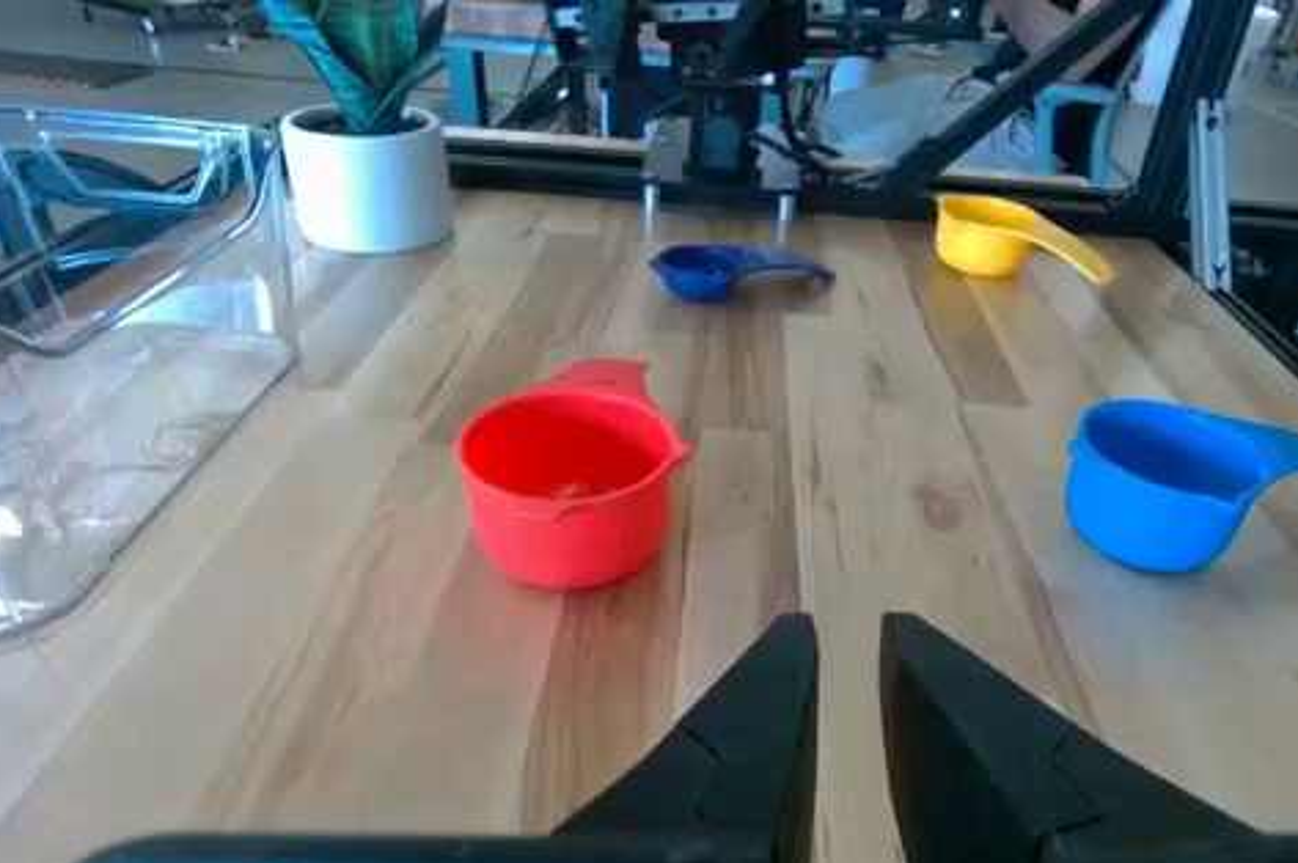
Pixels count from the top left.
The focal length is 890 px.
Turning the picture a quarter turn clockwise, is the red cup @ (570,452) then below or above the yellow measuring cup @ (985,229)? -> above
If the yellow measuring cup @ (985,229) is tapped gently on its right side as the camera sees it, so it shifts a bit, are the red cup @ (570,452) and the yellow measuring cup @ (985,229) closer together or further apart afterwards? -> closer together
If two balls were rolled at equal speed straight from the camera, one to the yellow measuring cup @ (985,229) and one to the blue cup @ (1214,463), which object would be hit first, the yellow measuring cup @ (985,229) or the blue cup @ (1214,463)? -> the blue cup
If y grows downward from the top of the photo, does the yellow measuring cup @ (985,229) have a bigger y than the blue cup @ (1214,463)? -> no
